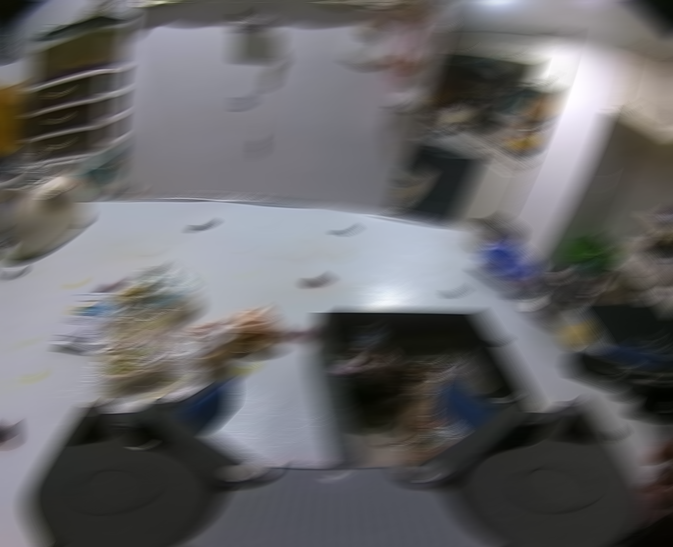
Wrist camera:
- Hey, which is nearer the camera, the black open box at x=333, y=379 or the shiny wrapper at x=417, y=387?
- The black open box
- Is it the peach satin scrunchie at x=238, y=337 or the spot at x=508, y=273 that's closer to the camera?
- The peach satin scrunchie at x=238, y=337
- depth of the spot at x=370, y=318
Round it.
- 12 inches
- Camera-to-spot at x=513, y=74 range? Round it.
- 77 inches
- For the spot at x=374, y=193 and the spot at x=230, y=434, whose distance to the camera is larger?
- The spot at x=374, y=193
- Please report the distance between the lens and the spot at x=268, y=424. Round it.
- 11 inches
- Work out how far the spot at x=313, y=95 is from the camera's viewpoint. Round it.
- 37 inches
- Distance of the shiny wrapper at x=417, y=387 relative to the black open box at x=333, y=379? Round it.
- 5 inches
